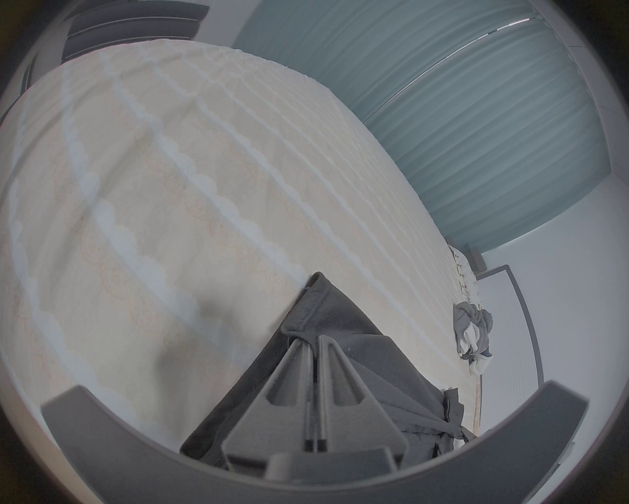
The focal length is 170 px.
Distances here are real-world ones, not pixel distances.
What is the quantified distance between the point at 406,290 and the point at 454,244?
1804 mm

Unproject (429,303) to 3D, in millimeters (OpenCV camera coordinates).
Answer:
(285, 127, 362)

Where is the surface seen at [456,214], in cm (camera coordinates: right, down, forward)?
(136.8, -36.1, 131.1)

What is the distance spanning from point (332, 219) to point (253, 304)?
0.494 ft

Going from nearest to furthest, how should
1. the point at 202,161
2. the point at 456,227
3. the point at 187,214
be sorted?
1. the point at 187,214
2. the point at 202,161
3. the point at 456,227

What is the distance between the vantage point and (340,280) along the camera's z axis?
18.7 centimetres

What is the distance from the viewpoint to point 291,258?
0.510 feet

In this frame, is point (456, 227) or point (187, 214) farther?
point (456, 227)

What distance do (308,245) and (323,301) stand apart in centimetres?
6.1

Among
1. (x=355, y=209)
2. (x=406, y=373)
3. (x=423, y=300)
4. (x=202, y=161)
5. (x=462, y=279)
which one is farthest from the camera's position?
(x=462, y=279)

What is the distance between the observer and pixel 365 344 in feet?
0.516

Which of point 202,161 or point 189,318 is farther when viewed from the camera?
point 202,161

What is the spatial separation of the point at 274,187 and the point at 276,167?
35 millimetres

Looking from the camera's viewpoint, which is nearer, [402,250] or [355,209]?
[355,209]

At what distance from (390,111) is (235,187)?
150.5cm

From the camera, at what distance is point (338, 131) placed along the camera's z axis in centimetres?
42.9

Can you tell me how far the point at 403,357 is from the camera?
0.614 feet

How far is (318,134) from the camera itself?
1.056 ft

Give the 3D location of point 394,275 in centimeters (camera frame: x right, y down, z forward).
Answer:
(14.4, 4.1, 28.3)

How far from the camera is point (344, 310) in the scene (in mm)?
155

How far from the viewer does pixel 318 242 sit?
188 millimetres

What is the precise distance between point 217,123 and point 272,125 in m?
0.098

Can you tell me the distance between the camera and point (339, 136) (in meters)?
0.414
